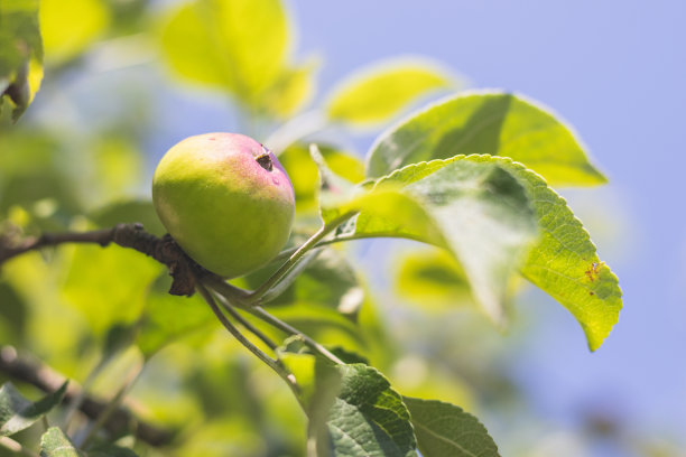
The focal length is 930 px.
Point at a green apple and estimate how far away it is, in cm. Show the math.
Position in the image: (224, 202)
Edges: (174, 146), (274, 257)
Size in pixels = sqrt((274 - 174)^2 + (257 - 146)^2) = 149 px
Actual size: about 3.9 cm
Depth = focal length * actual size / size in pixels = 930 * 3.9 / 149 = 24.3 cm
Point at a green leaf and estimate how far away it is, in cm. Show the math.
Position in the image: (485, 136)
Edges: (380, 136), (582, 147)
Size in pixels = sqrt((582 - 380)^2 + (147 - 136)^2) = 202 px
Actual size: about 6.2 cm
Depth = focal length * actual size / size in pixels = 930 * 6.2 / 202 = 28.5 cm
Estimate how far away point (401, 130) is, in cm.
27.8
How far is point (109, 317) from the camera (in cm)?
37.9
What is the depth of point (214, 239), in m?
0.240
